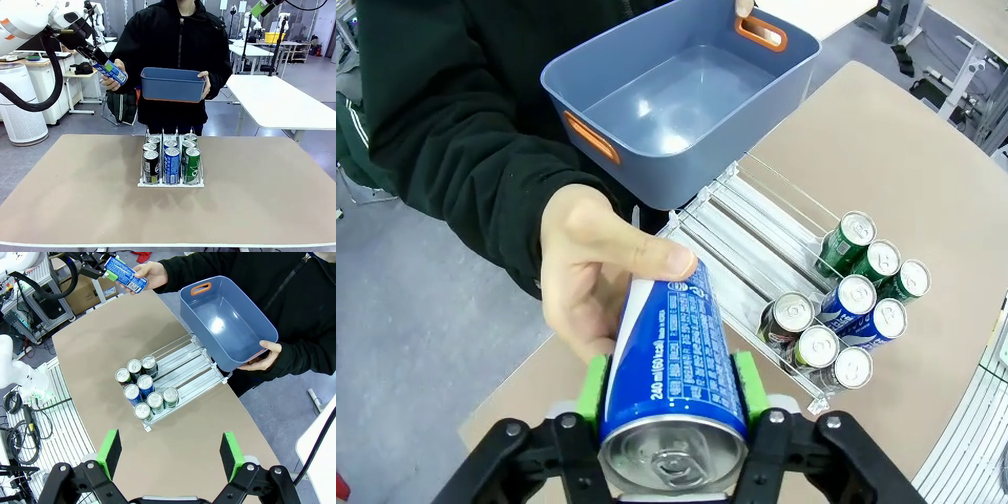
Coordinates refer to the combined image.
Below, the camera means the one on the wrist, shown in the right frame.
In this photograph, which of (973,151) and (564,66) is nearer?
(564,66)

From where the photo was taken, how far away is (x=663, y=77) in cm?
45.7

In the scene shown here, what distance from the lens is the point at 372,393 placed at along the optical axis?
52.43 inches

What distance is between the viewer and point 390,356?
141.6 centimetres

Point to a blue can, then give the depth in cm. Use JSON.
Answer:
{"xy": [674, 362], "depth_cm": 11.4}

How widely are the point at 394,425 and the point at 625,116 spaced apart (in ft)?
5.839

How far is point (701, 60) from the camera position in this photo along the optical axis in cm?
47.1

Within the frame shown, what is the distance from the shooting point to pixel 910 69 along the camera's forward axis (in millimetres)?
2033

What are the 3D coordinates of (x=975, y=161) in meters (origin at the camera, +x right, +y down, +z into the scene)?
(0.717, -0.221, 0.672)

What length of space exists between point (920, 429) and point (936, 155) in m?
0.573

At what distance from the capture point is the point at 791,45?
396 millimetres

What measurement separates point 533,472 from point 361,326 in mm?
2143

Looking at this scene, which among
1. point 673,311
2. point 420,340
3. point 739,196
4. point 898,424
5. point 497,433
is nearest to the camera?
point 497,433

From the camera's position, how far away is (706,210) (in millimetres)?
637

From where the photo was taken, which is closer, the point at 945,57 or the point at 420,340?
the point at 420,340

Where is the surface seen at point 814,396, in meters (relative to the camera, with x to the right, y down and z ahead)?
(0.208, 0.209, 0.500)

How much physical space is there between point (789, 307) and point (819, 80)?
2062 millimetres

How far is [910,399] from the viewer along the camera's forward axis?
49.3 centimetres
